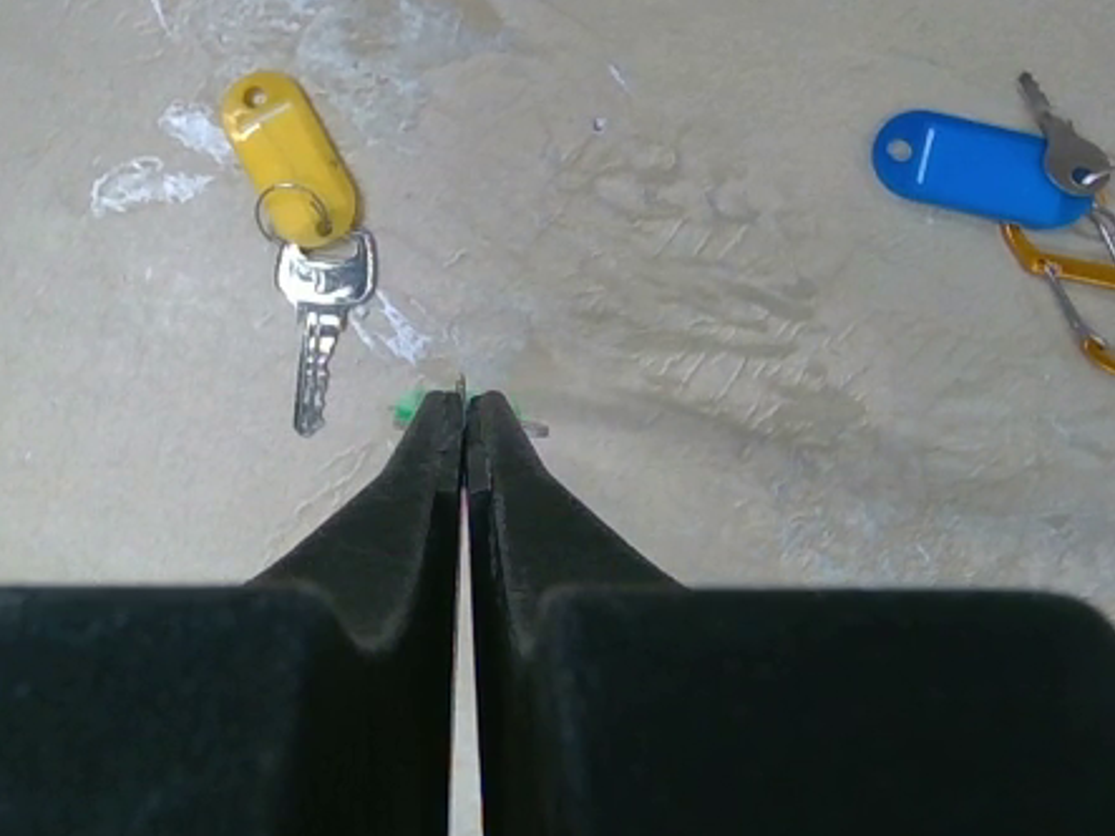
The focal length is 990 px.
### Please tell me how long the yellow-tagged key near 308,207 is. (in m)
Roughly 0.049 metres.

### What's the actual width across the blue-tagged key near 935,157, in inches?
Somewhere near 0.8 inches.

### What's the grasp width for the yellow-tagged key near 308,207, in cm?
About 2.1 centimetres, judging by the image.

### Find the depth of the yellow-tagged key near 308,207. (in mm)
About 246 millimetres.

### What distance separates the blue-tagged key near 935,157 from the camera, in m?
It's 0.229 metres away.

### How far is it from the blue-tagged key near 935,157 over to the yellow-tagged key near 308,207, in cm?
Somewhere around 15.0 centimetres.

